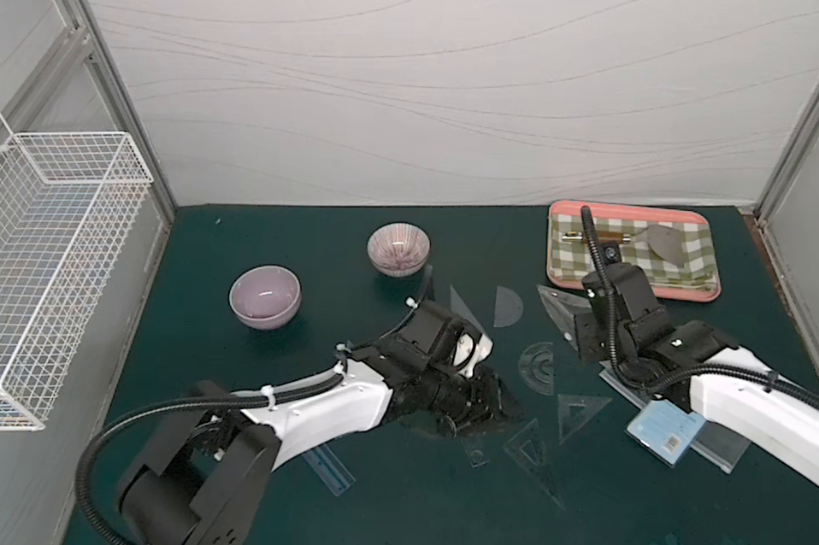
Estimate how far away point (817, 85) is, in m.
1.063
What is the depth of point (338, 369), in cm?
60.3
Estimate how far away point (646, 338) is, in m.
0.651
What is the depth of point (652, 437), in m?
0.931
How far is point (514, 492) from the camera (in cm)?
88.9
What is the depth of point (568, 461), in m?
0.918
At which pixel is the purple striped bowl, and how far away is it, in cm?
(398, 249), 115.5 cm
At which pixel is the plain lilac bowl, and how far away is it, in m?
(263, 296), 1.073 m
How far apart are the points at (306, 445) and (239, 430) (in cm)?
6.8
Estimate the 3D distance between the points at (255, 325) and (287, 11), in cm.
49.5
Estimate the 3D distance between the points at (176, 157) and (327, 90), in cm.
32.8
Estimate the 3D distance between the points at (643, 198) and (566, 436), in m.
0.542
